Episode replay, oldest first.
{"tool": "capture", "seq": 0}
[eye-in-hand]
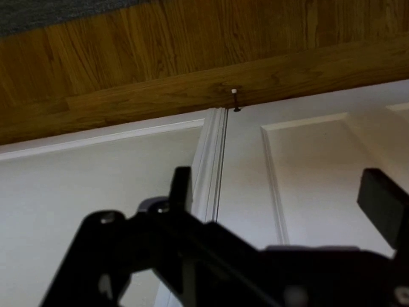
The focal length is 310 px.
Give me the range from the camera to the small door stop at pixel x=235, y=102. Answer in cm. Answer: 112.2 centimetres
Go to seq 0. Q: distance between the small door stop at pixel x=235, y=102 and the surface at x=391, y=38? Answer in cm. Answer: 54.5 centimetres
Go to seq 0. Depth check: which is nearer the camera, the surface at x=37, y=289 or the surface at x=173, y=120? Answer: the surface at x=37, y=289
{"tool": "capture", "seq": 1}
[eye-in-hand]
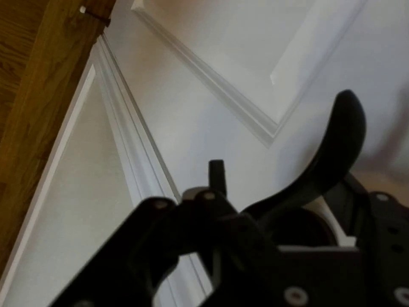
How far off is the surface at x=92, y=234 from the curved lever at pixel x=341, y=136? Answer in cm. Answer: 52.7 centimetres
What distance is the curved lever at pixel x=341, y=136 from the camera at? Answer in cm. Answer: 13.5 centimetres
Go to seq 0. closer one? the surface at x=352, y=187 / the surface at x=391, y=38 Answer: the surface at x=352, y=187
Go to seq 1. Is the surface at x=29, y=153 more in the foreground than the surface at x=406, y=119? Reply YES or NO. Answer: NO
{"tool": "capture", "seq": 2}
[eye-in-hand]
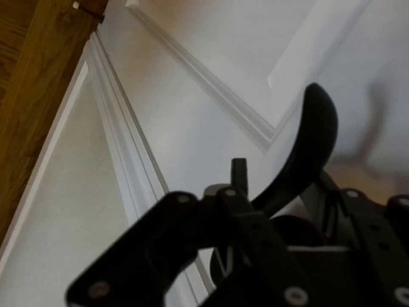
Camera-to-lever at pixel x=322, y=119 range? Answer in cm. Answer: 14.0 centimetres
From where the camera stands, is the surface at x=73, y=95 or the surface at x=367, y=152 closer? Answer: the surface at x=367, y=152
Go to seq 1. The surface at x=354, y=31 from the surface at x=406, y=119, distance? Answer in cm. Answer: 8.0 centimetres
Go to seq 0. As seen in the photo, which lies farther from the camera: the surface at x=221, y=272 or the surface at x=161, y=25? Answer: the surface at x=161, y=25
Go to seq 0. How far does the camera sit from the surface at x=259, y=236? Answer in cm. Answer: 51.1 centimetres
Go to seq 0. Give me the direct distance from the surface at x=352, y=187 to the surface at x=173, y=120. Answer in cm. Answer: 70.4 centimetres
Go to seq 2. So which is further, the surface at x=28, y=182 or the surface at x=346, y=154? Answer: the surface at x=28, y=182
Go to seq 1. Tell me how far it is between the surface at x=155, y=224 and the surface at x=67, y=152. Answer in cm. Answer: 88.1 centimetres
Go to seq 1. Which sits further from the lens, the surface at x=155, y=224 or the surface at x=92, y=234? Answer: the surface at x=92, y=234
